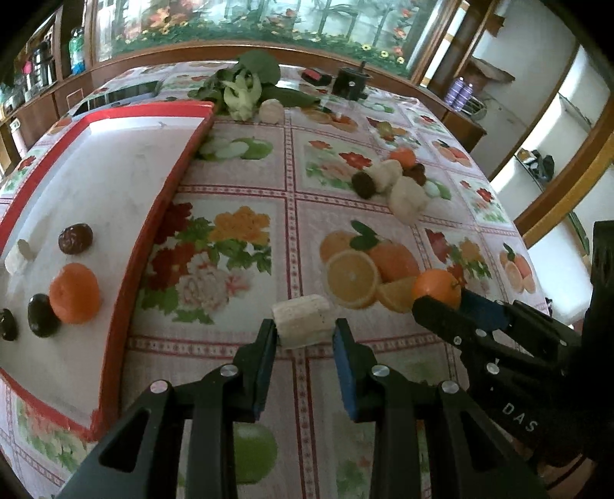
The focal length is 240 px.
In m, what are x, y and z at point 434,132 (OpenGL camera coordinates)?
(0.270, 0.272, -0.375)

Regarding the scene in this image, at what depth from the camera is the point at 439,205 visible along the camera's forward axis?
0.25 metres

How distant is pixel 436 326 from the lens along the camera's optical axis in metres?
0.12

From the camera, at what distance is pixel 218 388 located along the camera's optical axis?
68 mm

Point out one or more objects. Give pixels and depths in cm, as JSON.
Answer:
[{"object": "tray", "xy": [115, 184], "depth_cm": 15.2}]

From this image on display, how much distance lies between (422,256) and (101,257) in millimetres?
262

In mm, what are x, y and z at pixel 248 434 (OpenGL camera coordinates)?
(-29, -91, -100)

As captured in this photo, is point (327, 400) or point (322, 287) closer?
point (327, 400)

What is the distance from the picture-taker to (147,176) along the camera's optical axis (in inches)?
6.47

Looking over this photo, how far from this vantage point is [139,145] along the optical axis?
183 millimetres

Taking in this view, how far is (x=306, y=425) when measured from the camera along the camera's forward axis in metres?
0.11

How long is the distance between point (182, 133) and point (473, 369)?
309 millimetres

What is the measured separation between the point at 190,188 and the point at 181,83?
0.31 metres

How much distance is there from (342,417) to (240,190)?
179 millimetres

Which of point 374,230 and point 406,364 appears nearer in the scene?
point 406,364

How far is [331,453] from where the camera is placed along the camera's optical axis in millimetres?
102

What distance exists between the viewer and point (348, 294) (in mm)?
158

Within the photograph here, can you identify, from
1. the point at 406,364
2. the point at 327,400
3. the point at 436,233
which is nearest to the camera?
the point at 327,400
